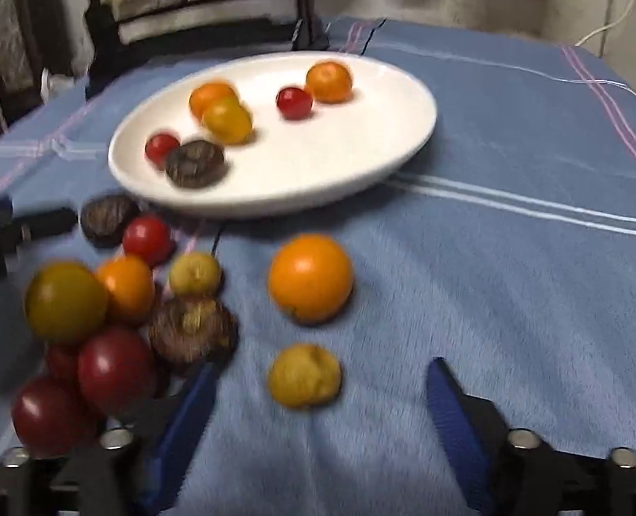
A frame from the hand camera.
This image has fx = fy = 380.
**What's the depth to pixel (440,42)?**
Estimated at 47.4 centimeters.

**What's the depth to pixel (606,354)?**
Estimated at 14.1 centimeters.

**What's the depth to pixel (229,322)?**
Estimated at 16.4 centimeters.

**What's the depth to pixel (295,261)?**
Estimated at 16.3 centimeters.

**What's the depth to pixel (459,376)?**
Estimated at 15.0 centimeters.

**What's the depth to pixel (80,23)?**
Estimated at 117.1 centimeters.

